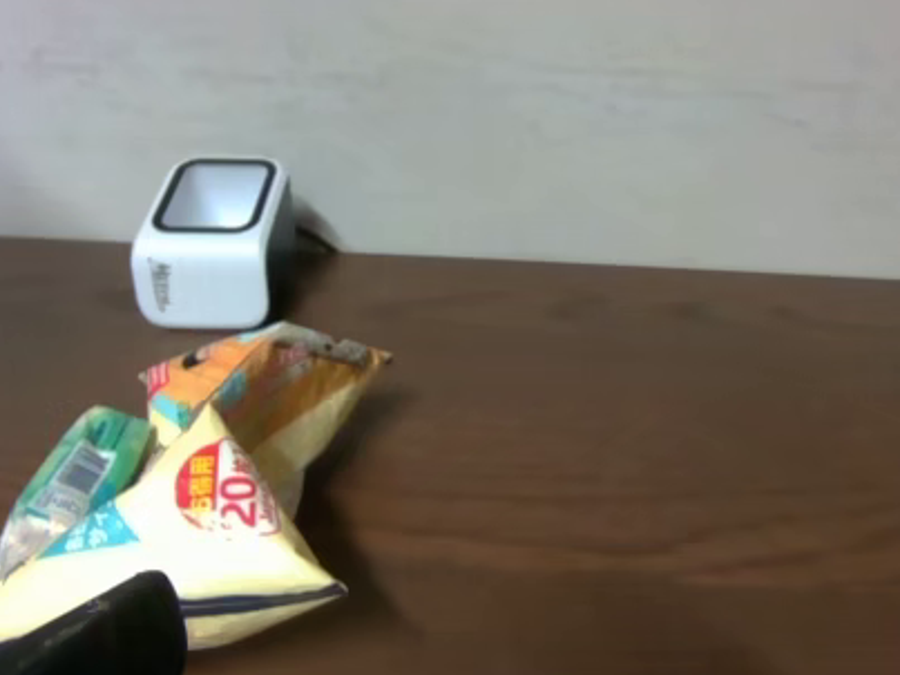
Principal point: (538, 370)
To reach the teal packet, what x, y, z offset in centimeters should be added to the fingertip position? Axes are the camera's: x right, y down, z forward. [-18.5, 0.5, 20.2]
